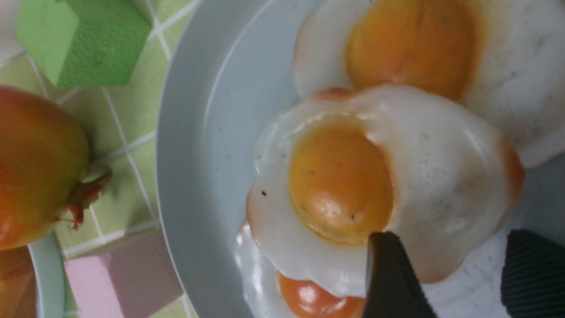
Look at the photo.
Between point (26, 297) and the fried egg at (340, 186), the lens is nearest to the fried egg at (340, 186).
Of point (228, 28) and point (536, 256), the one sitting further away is point (228, 28).
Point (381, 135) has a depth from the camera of 12.1 cm.
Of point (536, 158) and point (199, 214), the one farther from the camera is point (199, 214).
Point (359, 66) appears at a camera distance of 12.8 cm.
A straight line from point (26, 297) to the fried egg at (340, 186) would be 24.6 cm long.
